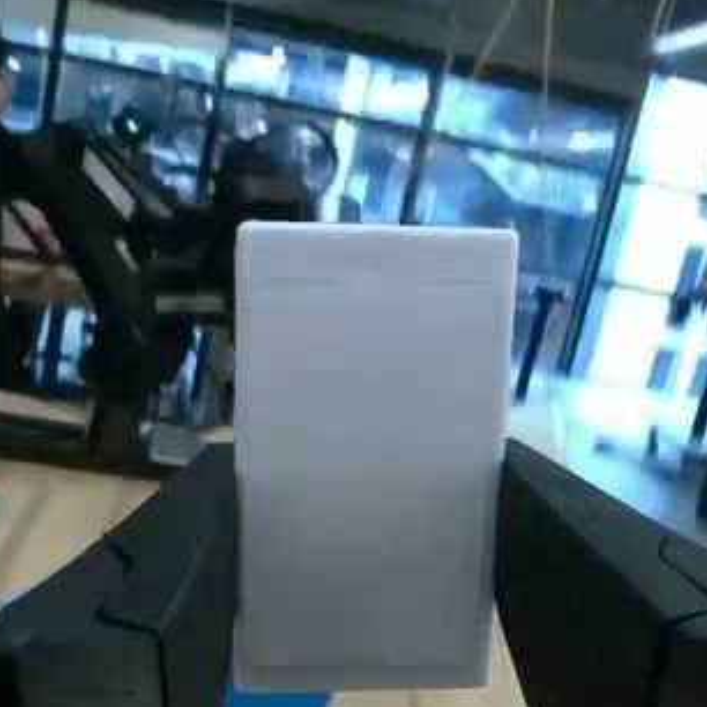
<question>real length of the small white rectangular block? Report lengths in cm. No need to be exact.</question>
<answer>6 centimeters</answer>
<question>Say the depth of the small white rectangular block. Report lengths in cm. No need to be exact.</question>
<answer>10 centimeters</answer>
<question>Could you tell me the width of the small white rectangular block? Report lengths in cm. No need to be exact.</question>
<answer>3 centimeters</answer>
